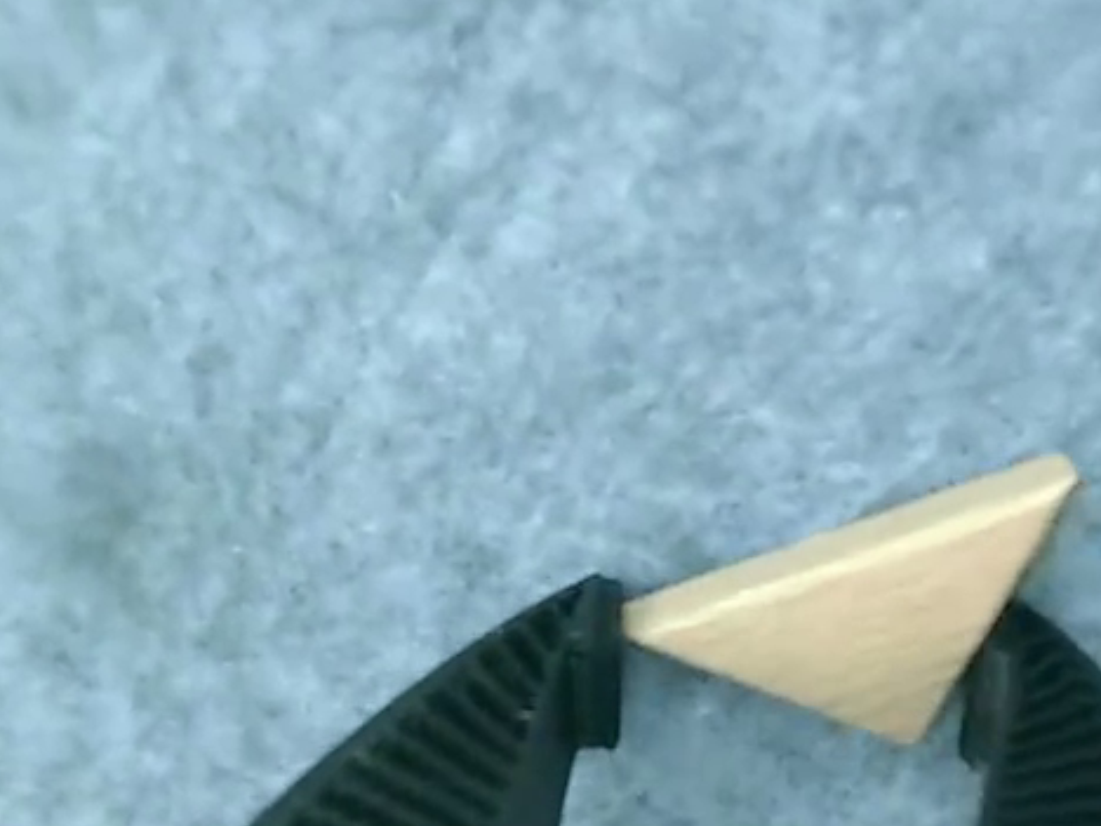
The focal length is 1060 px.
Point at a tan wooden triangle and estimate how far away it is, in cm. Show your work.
Position in the image: (855, 622)
Edges: (842, 528), (916, 737)
Span in pixels = sqrt((916 - 842)^2 + (737 - 528)^2) = 222 px
True span: about 2.4 cm
Depth = focal length * true span / span in pixels = 1060 * 2.4 / 222 = 11.5 cm
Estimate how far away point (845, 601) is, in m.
0.106
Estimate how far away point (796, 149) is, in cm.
10.0
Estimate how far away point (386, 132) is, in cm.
10.4
